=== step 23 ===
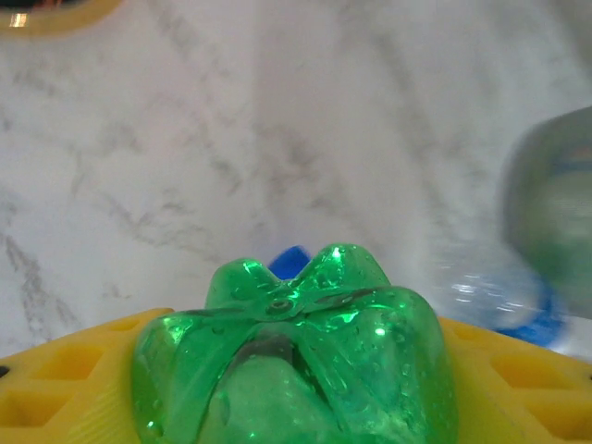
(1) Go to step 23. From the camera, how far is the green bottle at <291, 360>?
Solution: 57mm
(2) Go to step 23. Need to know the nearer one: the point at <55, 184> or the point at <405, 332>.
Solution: the point at <405, 332>
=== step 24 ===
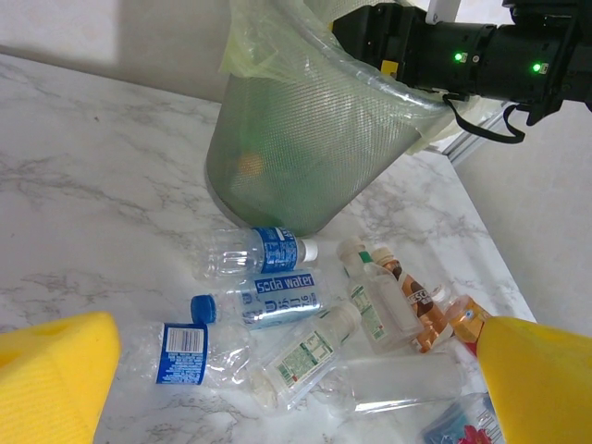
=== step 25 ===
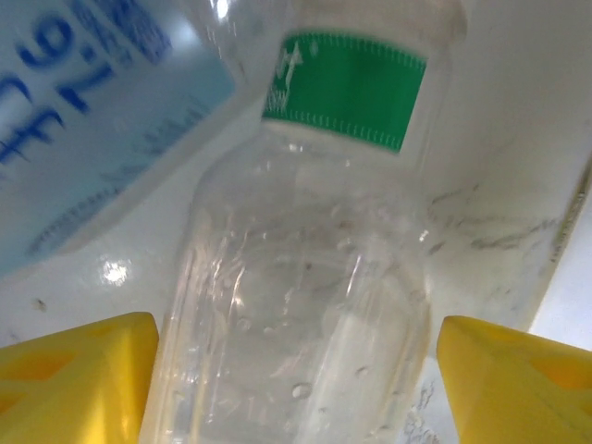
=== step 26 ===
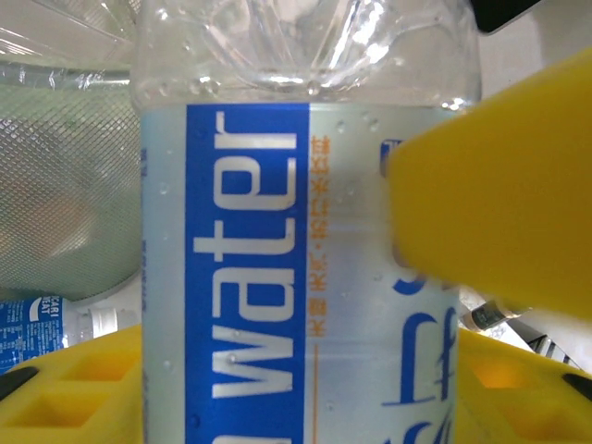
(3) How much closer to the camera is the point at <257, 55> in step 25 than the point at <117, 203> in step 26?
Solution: 177mm
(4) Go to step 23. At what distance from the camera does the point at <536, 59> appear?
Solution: 384mm
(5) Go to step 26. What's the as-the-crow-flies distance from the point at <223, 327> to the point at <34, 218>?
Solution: 271mm
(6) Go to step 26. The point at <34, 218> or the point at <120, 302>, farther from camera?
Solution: the point at <120, 302>
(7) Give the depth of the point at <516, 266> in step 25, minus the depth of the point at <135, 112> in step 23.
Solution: -99mm
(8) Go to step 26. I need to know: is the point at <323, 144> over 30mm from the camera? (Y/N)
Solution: Y
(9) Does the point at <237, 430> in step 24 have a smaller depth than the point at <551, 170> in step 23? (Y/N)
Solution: N
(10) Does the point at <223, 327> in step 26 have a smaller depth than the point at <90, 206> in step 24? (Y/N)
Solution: Y
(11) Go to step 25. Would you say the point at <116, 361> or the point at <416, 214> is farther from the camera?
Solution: the point at <416, 214>
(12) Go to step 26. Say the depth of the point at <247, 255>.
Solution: 52mm
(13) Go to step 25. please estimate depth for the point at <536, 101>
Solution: 116mm
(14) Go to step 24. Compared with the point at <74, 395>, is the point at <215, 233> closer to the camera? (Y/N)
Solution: N
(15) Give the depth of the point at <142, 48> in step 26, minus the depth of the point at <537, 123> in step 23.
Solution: -323mm
